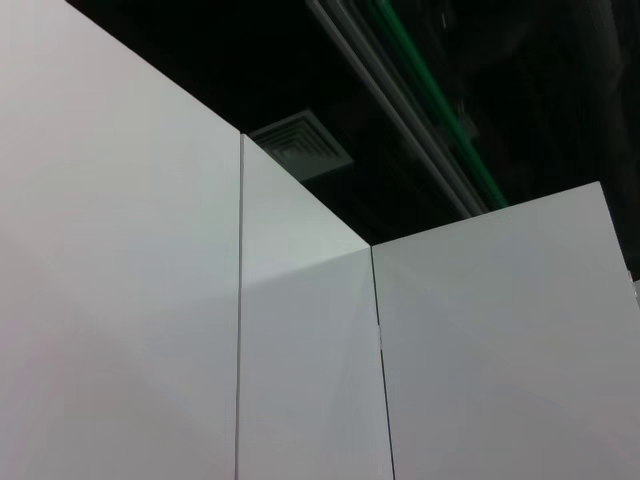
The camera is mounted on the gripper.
At what distance from the camera does the surface at (x=130, y=438) appear in inches?
Answer: 22.4in
At what distance from the camera does the surface at (x=509, y=466) appear in inches?
Answer: 39.6in
At what distance from the camera does the surface at (x=522, y=310) appear in inches?
Answer: 44.9in
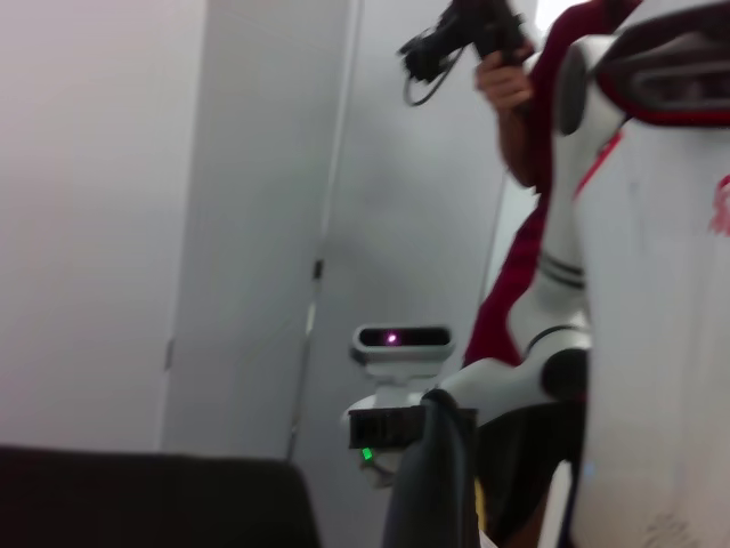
At what distance from the camera does the surface at (x=118, y=335) appear in inches?
Answer: 34.1in
At what distance from the camera does the surface at (x=497, y=192) appear in inches?
Answer: 51.4in
At what distance from the camera does the surface at (x=179, y=159) appear in inches?
Answer: 33.8in
